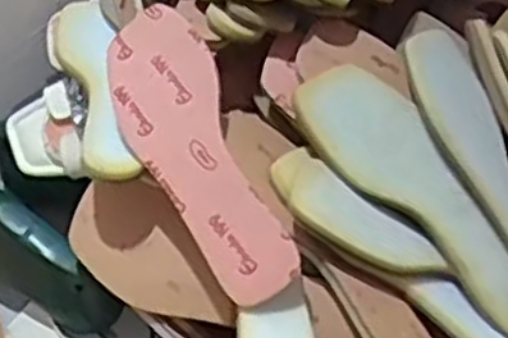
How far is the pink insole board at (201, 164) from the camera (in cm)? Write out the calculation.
Opposite edges: (134, 19), (259, 306)
Real size ≈ 22.9 cm
Size in pixels = √((259 − 134)² + (306 − 19)²) = 313 px
Focal length ≈ 870 px
Depth = focal length × real size / size in pixels = 870 × 22.9 / 313 = 63.7 cm
